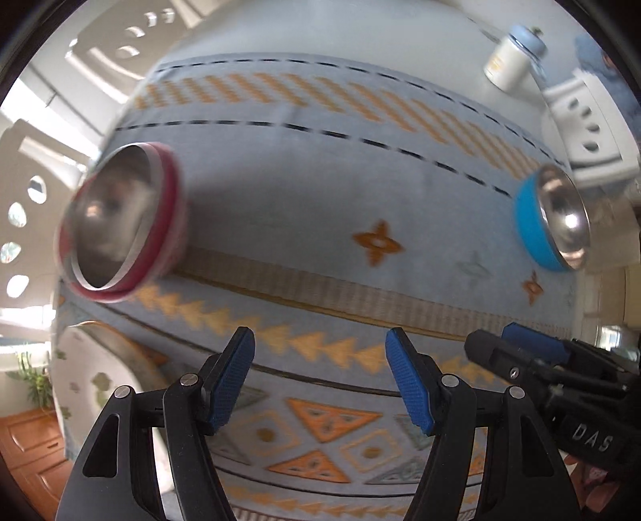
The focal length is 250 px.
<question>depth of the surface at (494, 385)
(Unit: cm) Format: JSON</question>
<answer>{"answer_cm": 20.9}</answer>
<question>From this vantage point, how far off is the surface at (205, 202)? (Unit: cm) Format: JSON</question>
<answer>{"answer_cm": 22.1}</answer>
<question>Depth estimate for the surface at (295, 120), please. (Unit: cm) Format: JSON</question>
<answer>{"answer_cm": 23.8}</answer>
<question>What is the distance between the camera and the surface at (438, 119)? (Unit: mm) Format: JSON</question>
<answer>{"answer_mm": 252}</answer>
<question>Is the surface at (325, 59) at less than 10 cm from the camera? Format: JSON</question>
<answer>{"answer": false}</answer>
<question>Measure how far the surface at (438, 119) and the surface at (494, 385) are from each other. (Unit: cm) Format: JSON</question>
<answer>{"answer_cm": 34.0}</answer>
